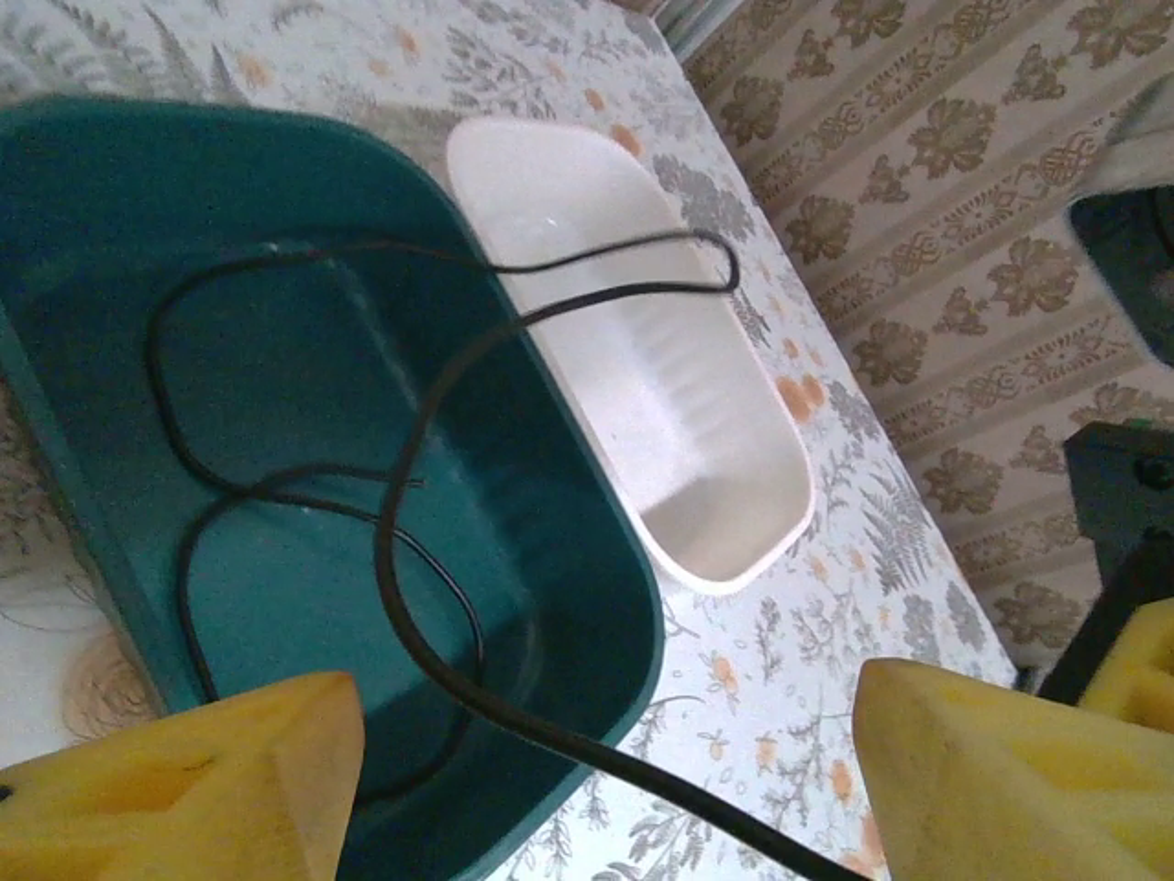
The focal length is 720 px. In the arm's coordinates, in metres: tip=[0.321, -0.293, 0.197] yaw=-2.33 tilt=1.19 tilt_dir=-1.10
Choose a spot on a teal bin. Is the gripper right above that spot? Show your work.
Teal bin: at (532, 478)
Going straight down, the gripper lands at: (218, 832)
Offset right in the picture ≈ 0.075 m
Offset up in the picture ≈ 0.130 m
Picture right, in the arm's axes = (cos(yaw), sin(yaw)) = (cos(-2.33), sin(-2.33)) = (-0.688, -0.725)
Picture up, in the arm's axes = (-sin(yaw), cos(yaw)) = (0.725, -0.688)
Move = offset right * picture right + offset up * picture up = 0.075 * (-0.688, -0.725) + 0.130 * (0.725, -0.688) = (0.043, -0.144) m
New position = tip + move = (0.321, -0.293) + (0.043, -0.144) = (0.364, -0.437) m
Distance to move = sqrt(0.043^2 + (-0.144)^2) = 0.150 m
Lined up (within 0.02 m)? 0.150 >= 0.02, so no
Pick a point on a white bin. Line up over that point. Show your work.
White bin: at (642, 404)
Going straight down, the gripper lands at: (218, 832)
Offset right in the picture ≈ 0.171 m
Offset up in the picture ≈ 0.237 m
Picture right, in the arm's axes = (cos(yaw), sin(yaw)) = (cos(-2.33), sin(-2.33)) = (-0.688, -0.725)
Picture up, in the arm's axes = (-sin(yaw), cos(yaw)) = (0.725, -0.688)
Move = offset right * picture right + offset up * picture up = 0.171 * (-0.688, -0.725) + 0.237 * (0.725, -0.688) = (0.054, -0.287) m
New position = tip + move = (0.321, -0.293) + (0.054, -0.287) = (0.375, -0.580) m
Distance to move = sqrt(0.054^2 + (-0.287)^2) = 0.292 m
Lined up before the move (within 0.02 m)? 0.292 >= 0.02, so no
